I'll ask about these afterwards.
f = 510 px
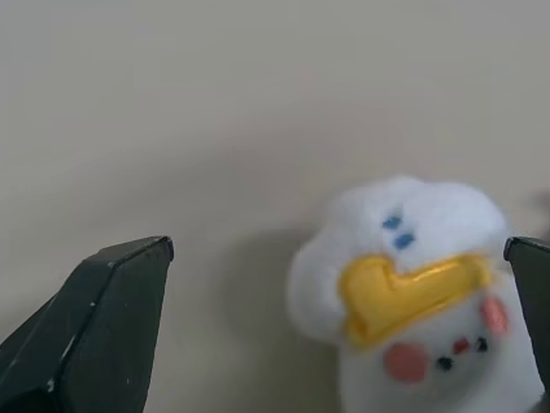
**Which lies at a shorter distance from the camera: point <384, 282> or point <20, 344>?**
Point <20, 344>.

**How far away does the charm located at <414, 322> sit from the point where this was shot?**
4.7 in.

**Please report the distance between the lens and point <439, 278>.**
4.8 in.

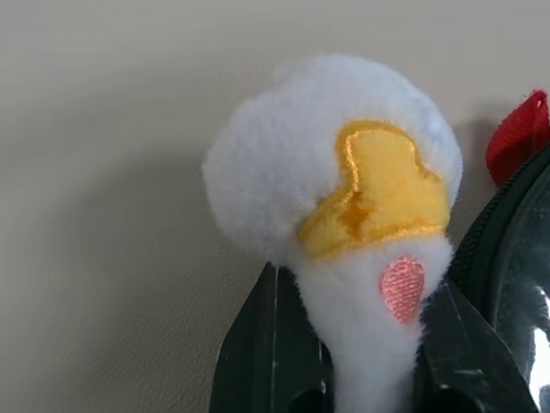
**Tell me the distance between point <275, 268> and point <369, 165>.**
0.8 in.

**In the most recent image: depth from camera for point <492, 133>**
5.5 in.

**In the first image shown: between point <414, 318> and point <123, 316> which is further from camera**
Point <414, 318>.

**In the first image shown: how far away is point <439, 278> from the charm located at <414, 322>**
0.5 in.

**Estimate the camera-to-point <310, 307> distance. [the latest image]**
2.6 in.

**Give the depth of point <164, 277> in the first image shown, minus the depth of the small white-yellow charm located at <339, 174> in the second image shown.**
1.3 in.

